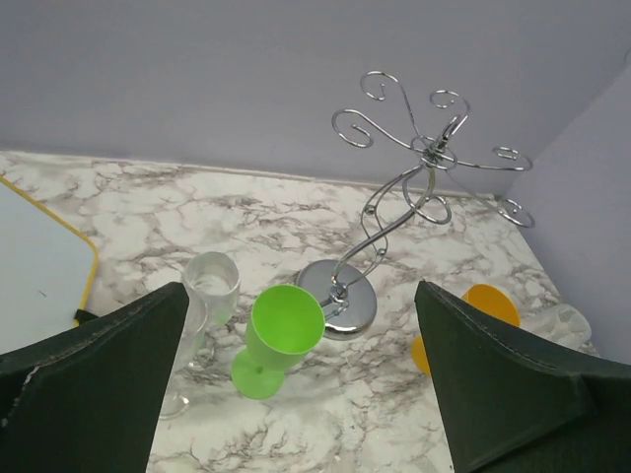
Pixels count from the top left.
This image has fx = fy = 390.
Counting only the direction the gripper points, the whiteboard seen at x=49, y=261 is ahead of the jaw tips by 19.7cm.
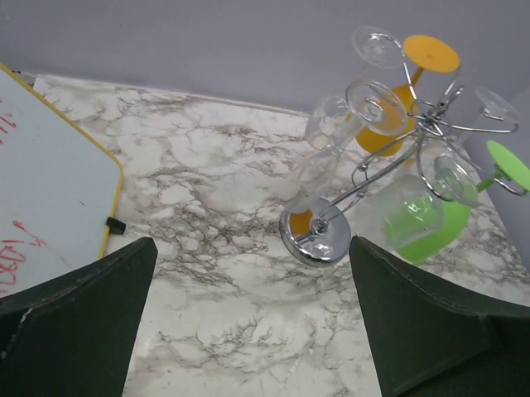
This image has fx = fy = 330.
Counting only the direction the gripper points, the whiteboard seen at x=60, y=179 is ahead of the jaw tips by 21.4cm.
